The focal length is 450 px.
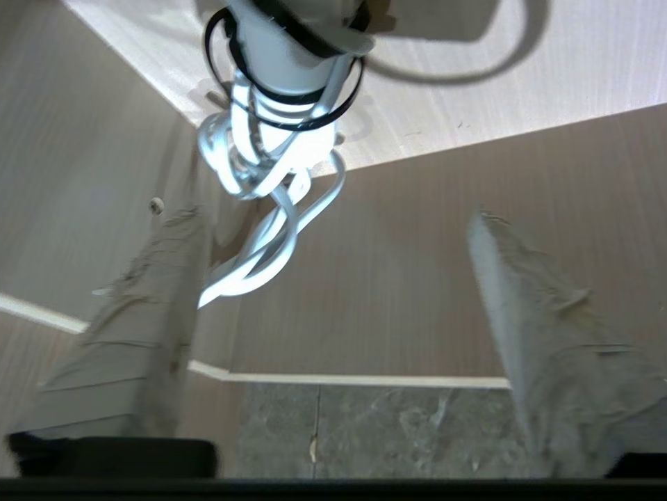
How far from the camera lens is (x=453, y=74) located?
0.21 meters

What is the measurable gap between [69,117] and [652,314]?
24.5 centimetres

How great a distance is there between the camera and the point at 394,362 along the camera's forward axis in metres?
0.21

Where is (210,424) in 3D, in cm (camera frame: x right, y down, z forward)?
(-7.3, 10.2, 26.0)

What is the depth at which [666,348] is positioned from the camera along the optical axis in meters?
0.17

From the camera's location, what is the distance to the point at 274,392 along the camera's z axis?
0.37m

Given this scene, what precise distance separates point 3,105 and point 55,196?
0.04m

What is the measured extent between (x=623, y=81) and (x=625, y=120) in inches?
0.79

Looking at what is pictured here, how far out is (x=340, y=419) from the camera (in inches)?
13.31

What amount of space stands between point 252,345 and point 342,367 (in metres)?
0.06

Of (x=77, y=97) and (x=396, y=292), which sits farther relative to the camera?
(x=396, y=292)

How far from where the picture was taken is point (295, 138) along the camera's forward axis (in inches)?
6.95

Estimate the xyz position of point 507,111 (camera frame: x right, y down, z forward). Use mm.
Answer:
(84, -67, 224)

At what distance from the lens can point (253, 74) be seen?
0.514ft

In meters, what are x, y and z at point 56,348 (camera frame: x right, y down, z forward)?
(-0.118, 0.042, 0.184)

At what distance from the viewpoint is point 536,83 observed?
0.21 metres

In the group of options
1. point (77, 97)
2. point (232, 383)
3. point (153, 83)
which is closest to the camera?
point (77, 97)

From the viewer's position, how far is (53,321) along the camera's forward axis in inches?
6.89

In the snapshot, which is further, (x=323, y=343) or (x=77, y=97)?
(x=323, y=343)

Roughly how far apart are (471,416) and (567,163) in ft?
0.57

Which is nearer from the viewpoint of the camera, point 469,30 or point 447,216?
point 469,30

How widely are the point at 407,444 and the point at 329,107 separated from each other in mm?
242

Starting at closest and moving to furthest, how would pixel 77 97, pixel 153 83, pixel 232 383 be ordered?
pixel 77 97, pixel 153 83, pixel 232 383
